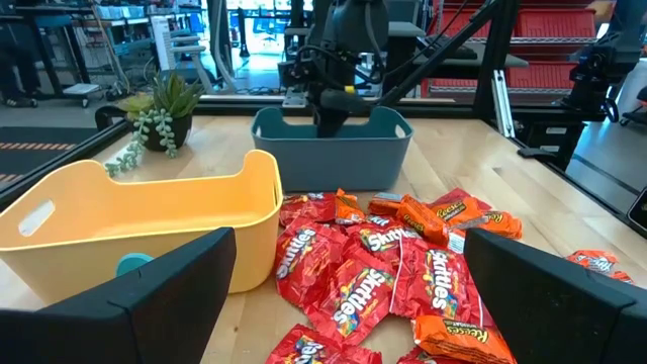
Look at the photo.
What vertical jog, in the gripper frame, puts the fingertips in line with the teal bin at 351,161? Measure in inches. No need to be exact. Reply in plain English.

The up/down move of the end effector in its own frame that lines it up with the teal bin at 351,161 is 2 in down.

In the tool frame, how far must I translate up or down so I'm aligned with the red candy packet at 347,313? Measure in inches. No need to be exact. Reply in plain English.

The up/down offset of the red candy packet at 347,313 from the tool axis, in the end effector's frame, is 5 in down.

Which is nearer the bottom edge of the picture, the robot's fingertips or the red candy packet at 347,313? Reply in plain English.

The red candy packet at 347,313 is closer to the bottom edge than the robot's fingertips.

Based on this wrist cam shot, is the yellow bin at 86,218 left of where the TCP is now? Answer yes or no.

yes

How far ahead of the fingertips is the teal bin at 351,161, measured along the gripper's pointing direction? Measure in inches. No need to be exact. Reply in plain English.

Projected onto the approach axis, the distance from the fingertips to the teal bin at 351,161 comes to 12 in.

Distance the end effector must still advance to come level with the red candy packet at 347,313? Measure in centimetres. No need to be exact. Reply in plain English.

Moving straight along its axis, the tool tip reaches the level of the red candy packet at 347,313 after 11 cm.

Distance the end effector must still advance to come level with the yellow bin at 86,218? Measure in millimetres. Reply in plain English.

Ignoring sideways offset, the yellow bin at 86,218 is ahead of the fingertips along the gripper's pointing direction by 194 mm.

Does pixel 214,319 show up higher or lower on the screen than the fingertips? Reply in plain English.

Pixel 214,319 is lower in the photo.

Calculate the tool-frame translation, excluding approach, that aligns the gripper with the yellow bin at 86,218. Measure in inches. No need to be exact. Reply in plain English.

Aligning the claw with the yellow bin at 86,218 in the gripper's own frame takes 10 in left and 3 in down.

